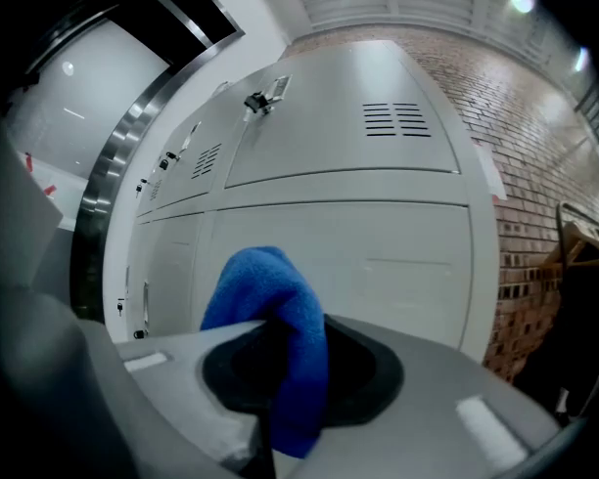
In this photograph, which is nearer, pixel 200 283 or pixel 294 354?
pixel 294 354

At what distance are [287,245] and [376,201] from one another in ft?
0.275

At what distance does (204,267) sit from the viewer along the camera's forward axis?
168 mm

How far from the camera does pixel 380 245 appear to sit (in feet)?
0.333

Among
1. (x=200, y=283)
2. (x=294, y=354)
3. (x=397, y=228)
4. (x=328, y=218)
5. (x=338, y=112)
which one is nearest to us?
(x=294, y=354)

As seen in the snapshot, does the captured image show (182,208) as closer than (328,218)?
No

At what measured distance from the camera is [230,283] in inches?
3.51

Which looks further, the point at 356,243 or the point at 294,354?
the point at 356,243

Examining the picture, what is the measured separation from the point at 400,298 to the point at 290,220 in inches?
4.35

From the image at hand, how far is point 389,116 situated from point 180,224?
13.07 inches

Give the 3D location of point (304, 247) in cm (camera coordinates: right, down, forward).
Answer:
(0.4, 0.7, 12.4)

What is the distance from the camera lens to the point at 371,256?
4.04 inches

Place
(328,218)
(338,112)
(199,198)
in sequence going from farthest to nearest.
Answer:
(199,198), (338,112), (328,218)

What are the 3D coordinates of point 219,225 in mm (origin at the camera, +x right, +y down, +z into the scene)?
(-99, -18, 171)

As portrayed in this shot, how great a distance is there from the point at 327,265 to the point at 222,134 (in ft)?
0.988

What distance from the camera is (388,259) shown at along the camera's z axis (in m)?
0.097

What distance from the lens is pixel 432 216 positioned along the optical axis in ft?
0.294

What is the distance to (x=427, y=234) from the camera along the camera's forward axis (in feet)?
0.293

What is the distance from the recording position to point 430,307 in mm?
79

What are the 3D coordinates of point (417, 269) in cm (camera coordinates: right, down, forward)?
(8.5, 2.1, 8.8)

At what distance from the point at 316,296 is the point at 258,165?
6.26 inches

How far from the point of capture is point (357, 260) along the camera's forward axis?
0.106 meters

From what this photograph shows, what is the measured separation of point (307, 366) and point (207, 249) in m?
0.170
